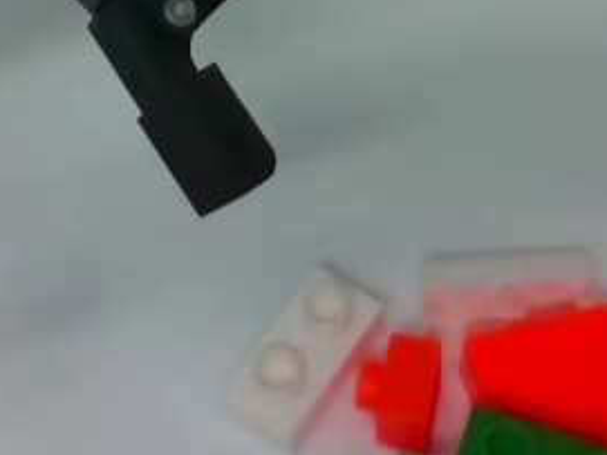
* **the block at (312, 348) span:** 0.033 meters
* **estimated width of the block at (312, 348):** 0.017 meters
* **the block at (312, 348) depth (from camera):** 0.247 meters
